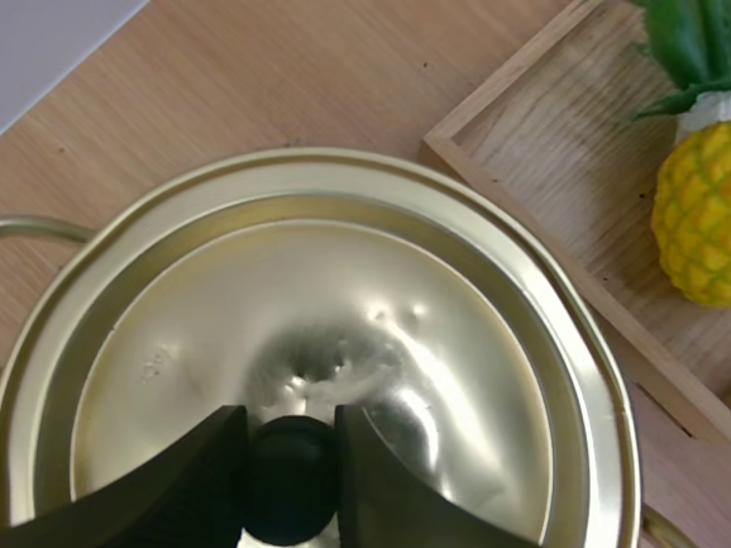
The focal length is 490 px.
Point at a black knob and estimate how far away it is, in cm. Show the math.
Pixel: (290, 479)
Edges: (289, 417), (289, 546)
Span in the image = 546 - 417 = 129 px
Actual span ≈ 3.0 cm
Depth = focal length · actual span / span in the image = 490 · 3.0 / 129 = 11.4 cm
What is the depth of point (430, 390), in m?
0.139
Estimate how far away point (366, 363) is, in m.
0.141
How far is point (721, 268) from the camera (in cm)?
15.9
